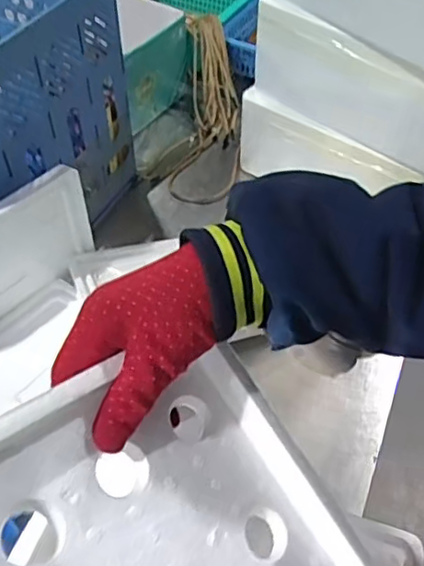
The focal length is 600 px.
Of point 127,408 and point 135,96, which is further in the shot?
point 135,96

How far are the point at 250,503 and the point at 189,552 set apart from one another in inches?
2.13

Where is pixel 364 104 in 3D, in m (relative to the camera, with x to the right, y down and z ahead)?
(0.185, -0.216, 0.702)

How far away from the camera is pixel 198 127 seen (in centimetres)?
96.2

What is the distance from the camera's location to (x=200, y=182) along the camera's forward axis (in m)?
0.899

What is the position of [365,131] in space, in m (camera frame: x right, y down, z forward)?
(0.192, -0.190, 0.726)

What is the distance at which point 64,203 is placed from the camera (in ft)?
2.230

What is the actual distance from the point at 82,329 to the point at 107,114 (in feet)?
1.672

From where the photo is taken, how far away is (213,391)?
38.5cm

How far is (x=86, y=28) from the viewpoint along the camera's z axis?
0.669 meters

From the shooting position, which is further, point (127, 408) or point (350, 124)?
point (350, 124)

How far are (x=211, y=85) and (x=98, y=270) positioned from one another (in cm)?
43.0

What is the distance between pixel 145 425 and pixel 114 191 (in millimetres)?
554

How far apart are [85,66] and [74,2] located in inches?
2.85

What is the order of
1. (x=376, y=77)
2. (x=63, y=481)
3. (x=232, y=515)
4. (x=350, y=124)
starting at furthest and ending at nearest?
(x=350, y=124) → (x=376, y=77) → (x=232, y=515) → (x=63, y=481)

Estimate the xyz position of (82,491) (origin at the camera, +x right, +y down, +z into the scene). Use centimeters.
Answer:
(-6.6, 10.7, 31.4)

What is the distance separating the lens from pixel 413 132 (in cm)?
67.8

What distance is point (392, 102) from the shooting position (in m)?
0.676

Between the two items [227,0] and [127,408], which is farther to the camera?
[227,0]

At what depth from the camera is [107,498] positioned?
31.8 centimetres

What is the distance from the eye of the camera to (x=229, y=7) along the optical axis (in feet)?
3.707

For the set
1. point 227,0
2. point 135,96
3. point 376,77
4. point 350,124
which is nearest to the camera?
point 376,77

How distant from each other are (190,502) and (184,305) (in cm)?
11.2
